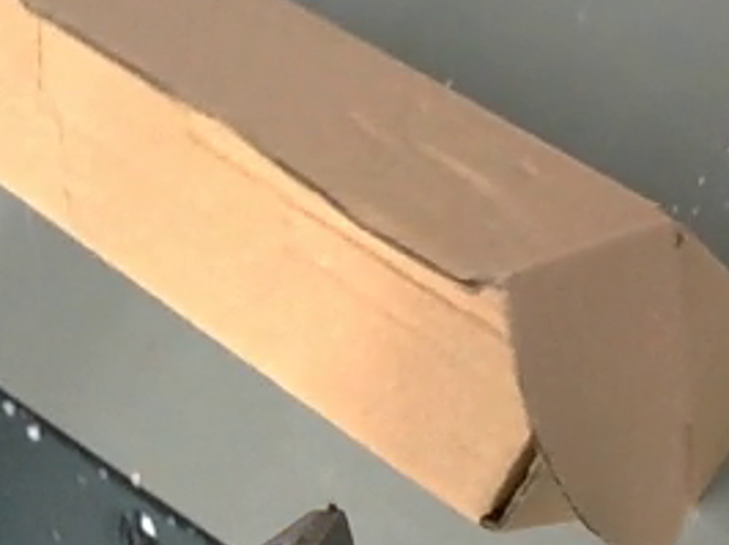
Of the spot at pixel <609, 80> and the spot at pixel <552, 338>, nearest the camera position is the spot at pixel <552, 338>.
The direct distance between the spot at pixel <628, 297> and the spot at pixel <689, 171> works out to 22 centimetres.
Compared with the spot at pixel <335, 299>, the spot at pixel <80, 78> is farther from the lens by 3 centimetres.
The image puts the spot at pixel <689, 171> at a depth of 35 centimetres.
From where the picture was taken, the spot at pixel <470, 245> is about 13 centimetres away.
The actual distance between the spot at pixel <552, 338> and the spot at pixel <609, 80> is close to 26 centimetres.
